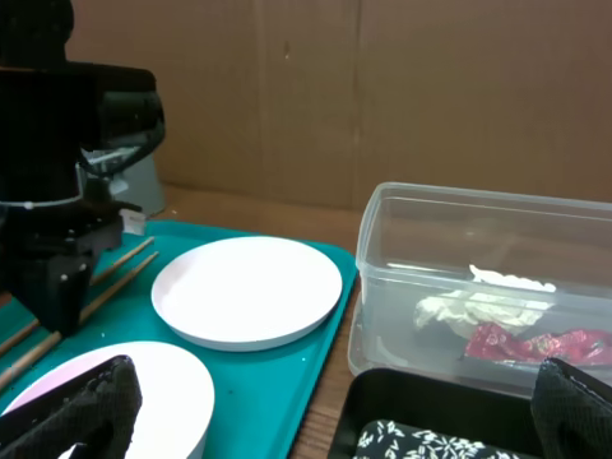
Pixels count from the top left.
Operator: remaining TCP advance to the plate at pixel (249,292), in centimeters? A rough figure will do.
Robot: 29cm
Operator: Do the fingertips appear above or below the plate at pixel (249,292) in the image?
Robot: below
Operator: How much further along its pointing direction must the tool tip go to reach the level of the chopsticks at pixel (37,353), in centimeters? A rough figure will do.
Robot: 19cm
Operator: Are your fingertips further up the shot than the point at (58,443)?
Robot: yes
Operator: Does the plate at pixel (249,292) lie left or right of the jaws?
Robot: left
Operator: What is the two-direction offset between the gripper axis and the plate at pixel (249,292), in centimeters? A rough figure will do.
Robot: left: 9cm; down: 17cm
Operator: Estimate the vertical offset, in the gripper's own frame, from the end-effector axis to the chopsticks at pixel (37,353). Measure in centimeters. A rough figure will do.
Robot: down: 16cm
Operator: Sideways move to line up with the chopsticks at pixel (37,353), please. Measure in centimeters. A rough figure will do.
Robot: left: 24cm
